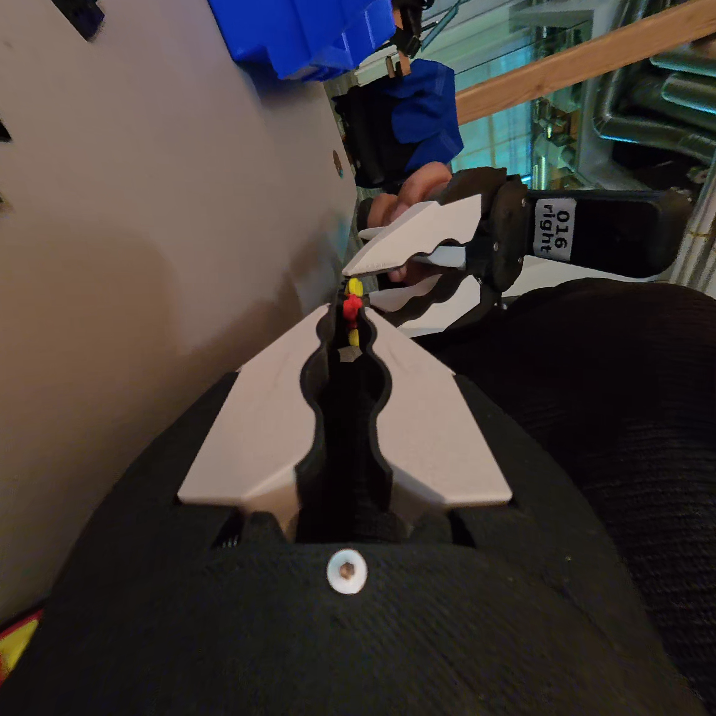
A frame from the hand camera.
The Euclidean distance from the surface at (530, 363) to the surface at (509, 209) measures 0.124m.
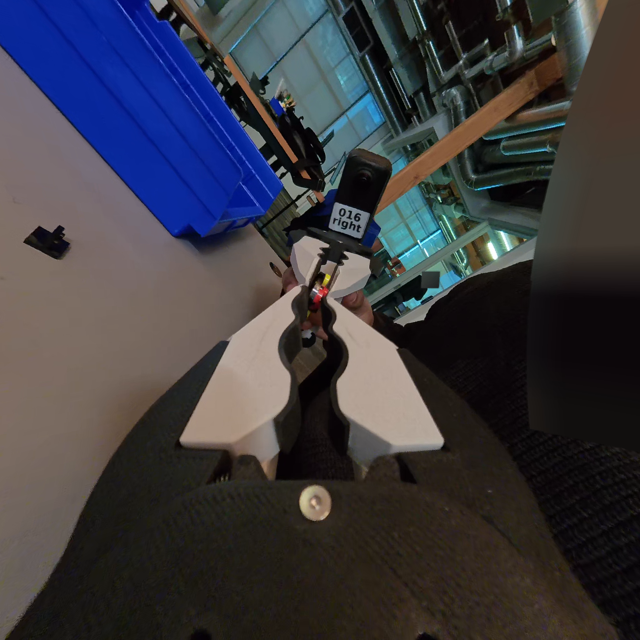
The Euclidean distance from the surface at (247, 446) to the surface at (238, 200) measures 0.446m.
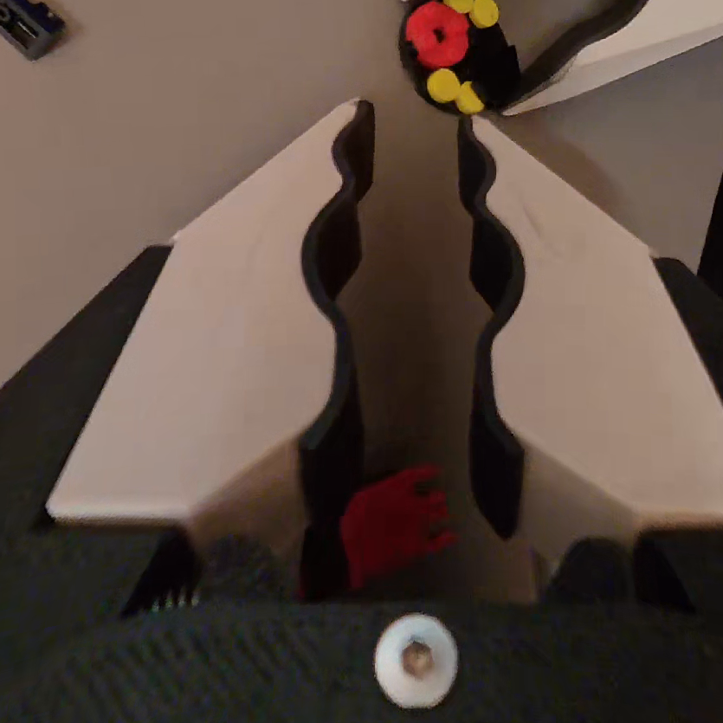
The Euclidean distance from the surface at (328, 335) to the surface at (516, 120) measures 0.116m.
